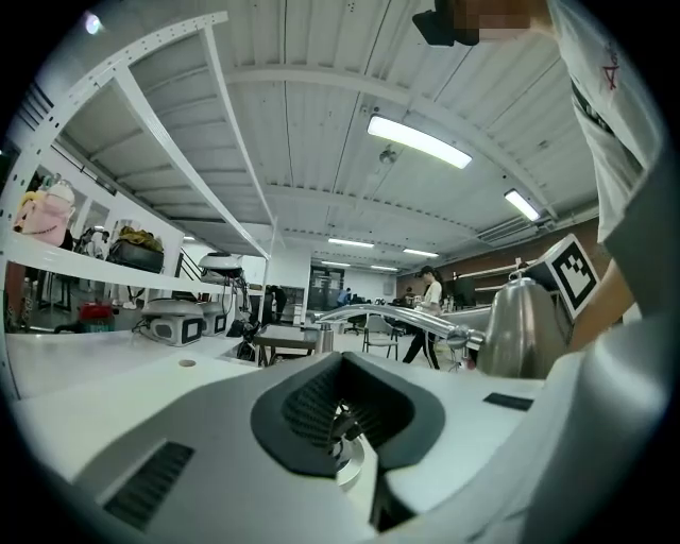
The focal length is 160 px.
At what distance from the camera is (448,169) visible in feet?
5.896

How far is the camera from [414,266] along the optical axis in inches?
185.58

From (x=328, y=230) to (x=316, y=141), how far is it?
2.618m

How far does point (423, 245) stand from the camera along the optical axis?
444.4 cm

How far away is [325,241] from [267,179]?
2400mm

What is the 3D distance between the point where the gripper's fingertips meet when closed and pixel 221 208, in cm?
93.7

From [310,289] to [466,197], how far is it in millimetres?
4478

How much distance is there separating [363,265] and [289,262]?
224.6 cm

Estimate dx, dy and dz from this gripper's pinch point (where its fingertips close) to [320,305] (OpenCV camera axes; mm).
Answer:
(-554, 1058, 4726)

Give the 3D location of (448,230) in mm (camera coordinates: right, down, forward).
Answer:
(2512, -896, 3164)

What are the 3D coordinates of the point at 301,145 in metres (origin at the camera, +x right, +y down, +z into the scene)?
(-0.474, -1.604, 1.733)

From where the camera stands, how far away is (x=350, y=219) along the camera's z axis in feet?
11.745

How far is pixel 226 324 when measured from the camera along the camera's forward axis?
120.4 centimetres

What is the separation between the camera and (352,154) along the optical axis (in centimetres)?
185.1

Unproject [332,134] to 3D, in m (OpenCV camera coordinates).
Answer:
(-0.071, -1.599, 1.565)

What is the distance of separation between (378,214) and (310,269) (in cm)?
264.3

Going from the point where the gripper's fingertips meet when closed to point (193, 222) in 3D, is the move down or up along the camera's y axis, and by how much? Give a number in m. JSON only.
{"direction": "up", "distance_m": 0.373}

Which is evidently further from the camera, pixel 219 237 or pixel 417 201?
pixel 417 201

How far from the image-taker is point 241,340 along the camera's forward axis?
1.121 m

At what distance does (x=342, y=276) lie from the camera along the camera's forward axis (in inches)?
191.41

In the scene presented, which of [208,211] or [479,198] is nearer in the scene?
[208,211]

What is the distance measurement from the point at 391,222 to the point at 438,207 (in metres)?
1.074

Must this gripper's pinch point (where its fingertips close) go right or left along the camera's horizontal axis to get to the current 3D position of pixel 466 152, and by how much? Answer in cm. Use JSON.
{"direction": "right", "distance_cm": 160.6}

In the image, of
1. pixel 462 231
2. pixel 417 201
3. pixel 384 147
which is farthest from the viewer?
pixel 462 231

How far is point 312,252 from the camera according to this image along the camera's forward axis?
488.0cm

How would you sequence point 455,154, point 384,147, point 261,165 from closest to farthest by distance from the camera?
point 455,154
point 384,147
point 261,165

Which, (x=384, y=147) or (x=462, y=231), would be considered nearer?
(x=384, y=147)
